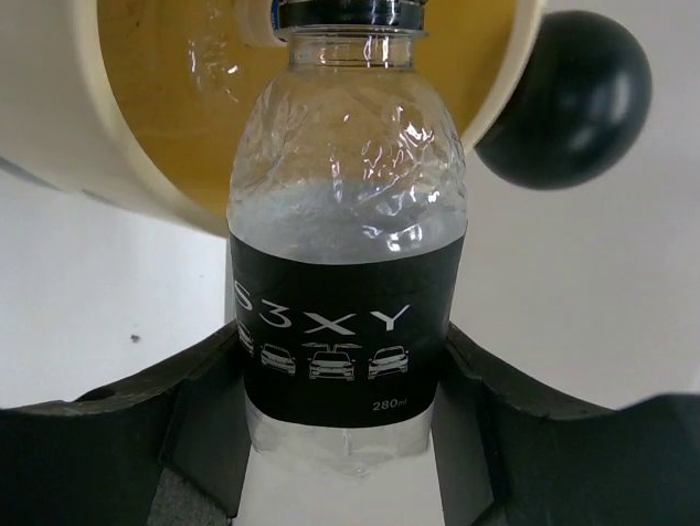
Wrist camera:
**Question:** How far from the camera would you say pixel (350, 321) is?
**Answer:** ~9.1 cm

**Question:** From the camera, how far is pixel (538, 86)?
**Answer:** ~16.1 cm

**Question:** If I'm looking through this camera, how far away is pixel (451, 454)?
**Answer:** ~9.8 cm

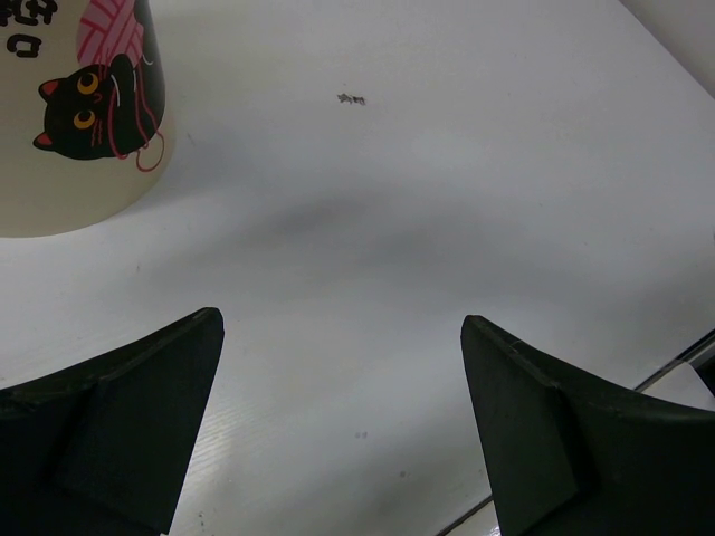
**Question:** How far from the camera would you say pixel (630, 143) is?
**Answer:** ~54.4 cm

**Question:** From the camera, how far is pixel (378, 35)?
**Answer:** ~51.7 cm

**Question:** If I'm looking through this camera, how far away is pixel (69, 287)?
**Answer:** ~31.3 cm

